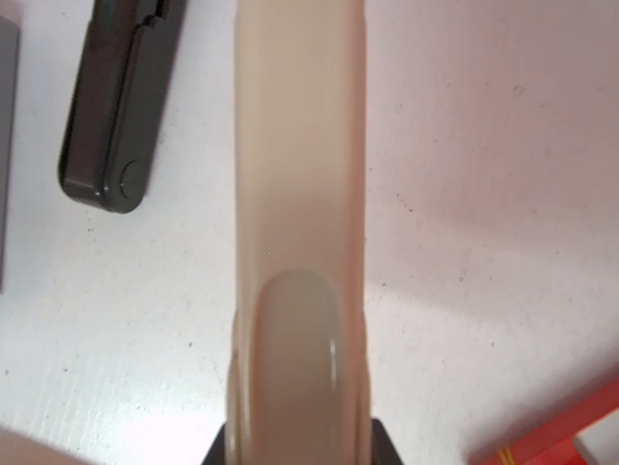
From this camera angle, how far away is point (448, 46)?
16.9cm

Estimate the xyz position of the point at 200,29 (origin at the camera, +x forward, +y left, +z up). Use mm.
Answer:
(189, 53, 92)

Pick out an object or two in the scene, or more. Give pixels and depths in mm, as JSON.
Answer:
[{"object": "beige pruning pliers", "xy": [298, 140], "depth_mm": 71}]

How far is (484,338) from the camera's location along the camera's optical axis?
0.558ft

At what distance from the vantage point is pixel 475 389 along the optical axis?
6.73 inches

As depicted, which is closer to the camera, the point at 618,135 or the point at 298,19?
the point at 298,19

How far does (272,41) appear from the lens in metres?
0.069

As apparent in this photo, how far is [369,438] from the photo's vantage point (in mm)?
80

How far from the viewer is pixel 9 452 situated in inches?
8.39

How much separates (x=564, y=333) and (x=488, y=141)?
81 millimetres

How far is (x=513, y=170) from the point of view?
16.6 centimetres

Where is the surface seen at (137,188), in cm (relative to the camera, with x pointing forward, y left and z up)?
(18.3, 8.0, 1.9)

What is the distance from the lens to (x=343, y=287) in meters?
0.073

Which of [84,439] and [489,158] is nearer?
[489,158]

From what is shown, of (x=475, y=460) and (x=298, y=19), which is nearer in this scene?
(x=298, y=19)

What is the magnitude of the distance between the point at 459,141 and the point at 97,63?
156 millimetres

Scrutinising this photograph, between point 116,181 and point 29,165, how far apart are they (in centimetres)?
7.3

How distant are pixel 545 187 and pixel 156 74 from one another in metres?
0.177
